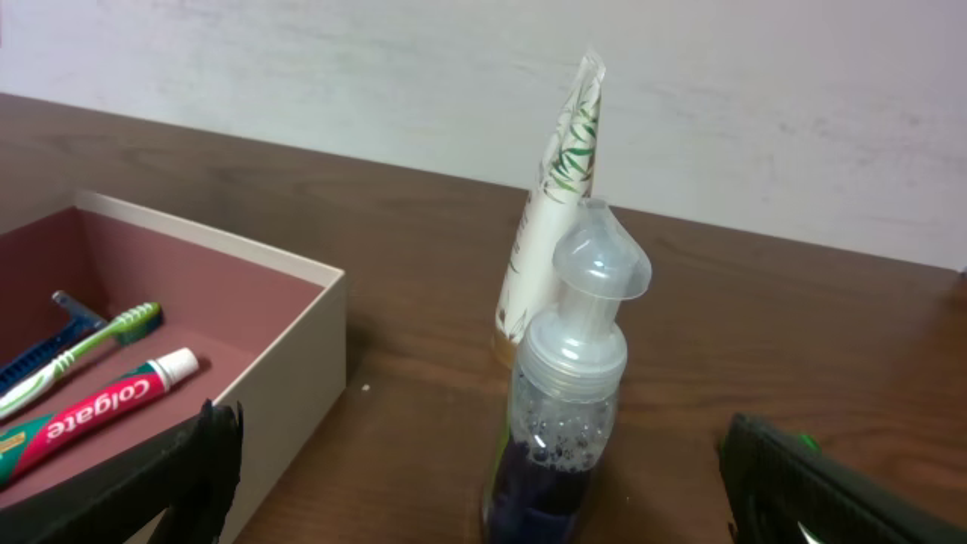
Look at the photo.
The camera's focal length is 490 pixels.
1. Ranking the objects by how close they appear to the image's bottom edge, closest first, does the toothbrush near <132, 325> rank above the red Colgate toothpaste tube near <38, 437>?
no
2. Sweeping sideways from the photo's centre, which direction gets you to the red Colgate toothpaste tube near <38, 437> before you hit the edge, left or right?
left
